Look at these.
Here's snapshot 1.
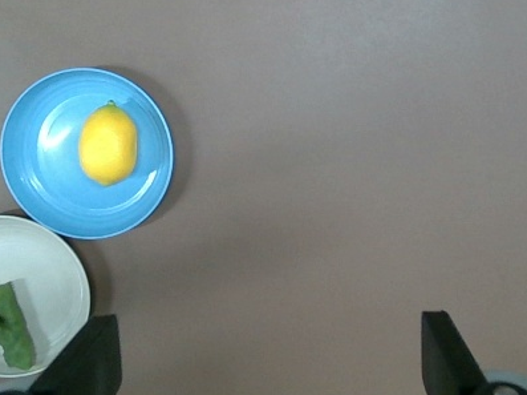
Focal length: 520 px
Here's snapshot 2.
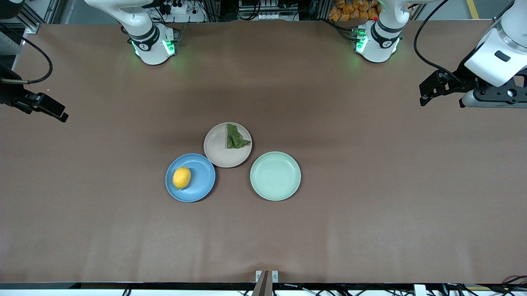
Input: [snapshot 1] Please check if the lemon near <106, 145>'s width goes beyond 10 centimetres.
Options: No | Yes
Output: No
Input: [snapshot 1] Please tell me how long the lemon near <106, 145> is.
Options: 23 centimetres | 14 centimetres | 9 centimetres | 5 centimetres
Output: 9 centimetres
